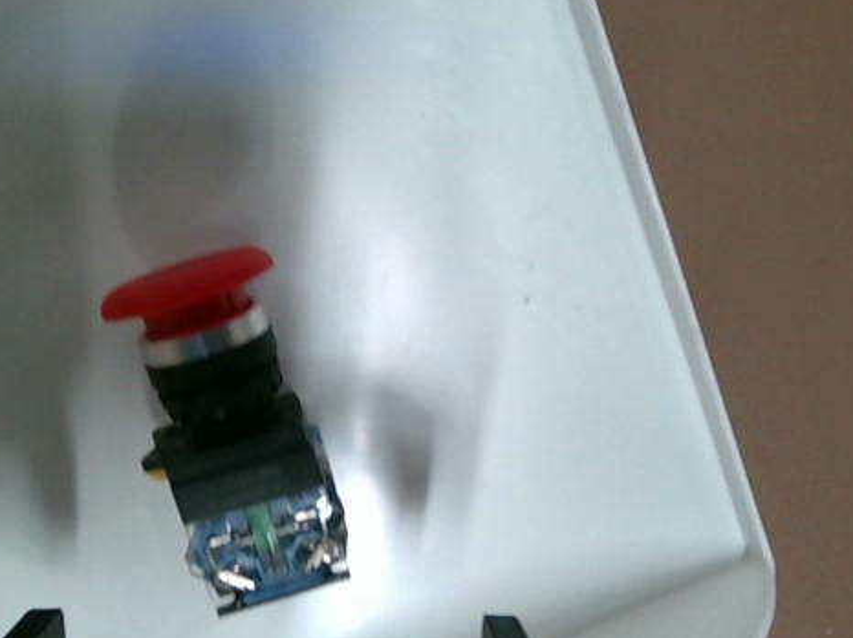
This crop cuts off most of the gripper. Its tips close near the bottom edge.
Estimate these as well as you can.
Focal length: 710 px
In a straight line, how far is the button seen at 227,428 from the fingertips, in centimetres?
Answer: Around 5.2 centimetres
